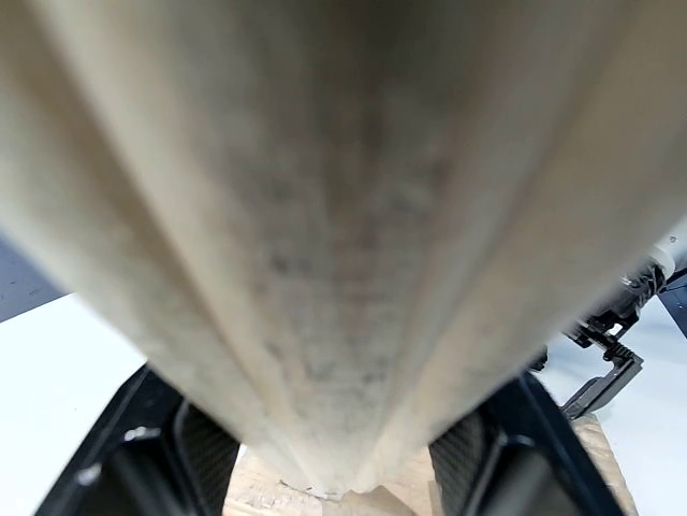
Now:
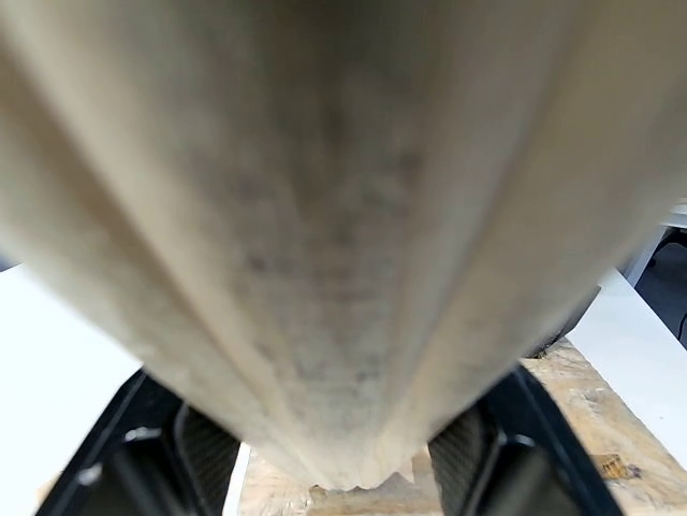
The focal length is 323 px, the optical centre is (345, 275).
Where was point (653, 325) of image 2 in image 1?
out of view
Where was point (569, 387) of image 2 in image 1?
hidden
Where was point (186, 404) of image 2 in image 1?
on the gripper
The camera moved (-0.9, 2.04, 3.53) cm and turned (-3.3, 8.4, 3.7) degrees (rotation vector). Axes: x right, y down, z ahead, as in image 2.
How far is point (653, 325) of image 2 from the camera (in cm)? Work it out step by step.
In image 1: out of view, so can't triangulate
Estimated depth ≈ 35.3 cm
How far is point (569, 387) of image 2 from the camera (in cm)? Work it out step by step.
In image 1: hidden, so can't triangulate
Estimated depth ≈ 18.7 cm
